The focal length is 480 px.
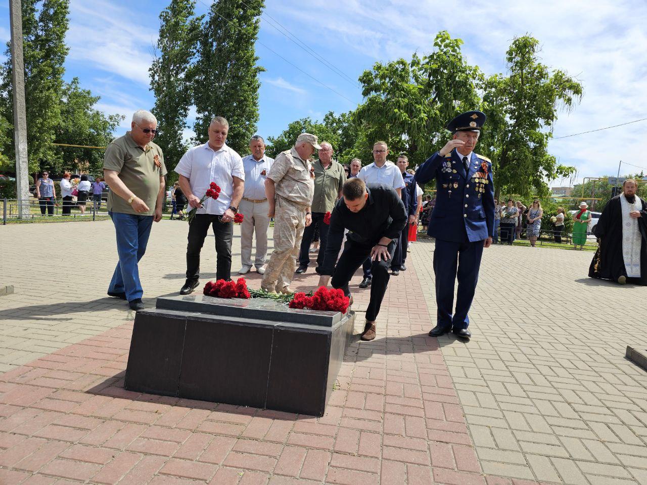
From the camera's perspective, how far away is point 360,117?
22938mm

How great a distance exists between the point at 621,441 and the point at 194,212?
15.3 feet

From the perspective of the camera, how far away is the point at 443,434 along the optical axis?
114 inches

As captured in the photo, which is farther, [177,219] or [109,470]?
[177,219]

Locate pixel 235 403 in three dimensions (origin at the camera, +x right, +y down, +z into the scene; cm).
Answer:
(-57, 105, 313)

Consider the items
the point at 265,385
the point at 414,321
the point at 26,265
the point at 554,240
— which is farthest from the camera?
the point at 554,240

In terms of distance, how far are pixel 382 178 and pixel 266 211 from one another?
1991 mm

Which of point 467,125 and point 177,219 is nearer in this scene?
point 467,125

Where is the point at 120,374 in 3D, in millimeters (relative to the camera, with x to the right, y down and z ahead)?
(-1485, 965, 3529)

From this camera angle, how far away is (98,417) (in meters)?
2.86

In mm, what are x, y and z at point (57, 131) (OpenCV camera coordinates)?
(-28972, -12078, 52625)

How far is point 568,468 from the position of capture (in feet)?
8.51

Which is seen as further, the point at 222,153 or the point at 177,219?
the point at 177,219

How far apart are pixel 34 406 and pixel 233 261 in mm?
7169

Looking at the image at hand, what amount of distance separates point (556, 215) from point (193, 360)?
2373cm

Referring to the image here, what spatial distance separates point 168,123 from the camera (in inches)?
1439

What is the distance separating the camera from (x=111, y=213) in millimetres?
5371

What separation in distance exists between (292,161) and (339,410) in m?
3.35

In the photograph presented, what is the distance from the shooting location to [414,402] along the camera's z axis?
11.0ft

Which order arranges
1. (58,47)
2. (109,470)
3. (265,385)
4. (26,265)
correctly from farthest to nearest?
(58,47) → (26,265) → (265,385) → (109,470)

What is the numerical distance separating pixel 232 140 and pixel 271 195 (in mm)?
31130

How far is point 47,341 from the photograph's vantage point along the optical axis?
411 cm

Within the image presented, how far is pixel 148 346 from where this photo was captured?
324 centimetres
